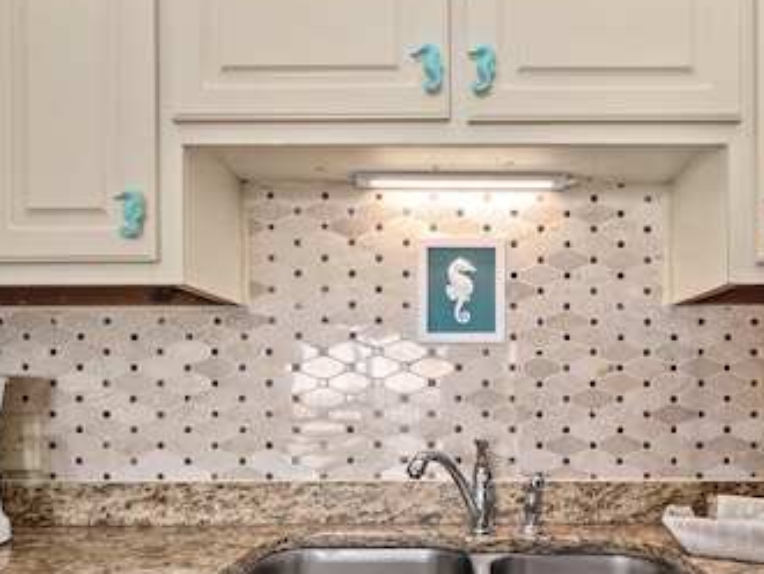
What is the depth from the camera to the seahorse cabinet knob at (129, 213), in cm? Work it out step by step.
Edges: (127, 187), (134, 239)
True size across the view ≈ 8.6 cm
Apparent size = √((134 − 127)² + (239 − 187)²) = 52 px
Focal length ≈ 700 px
Distance = focal length × true size ÷ apparent size = 700 × 8.6 ÷ 52 = 115.8 cm
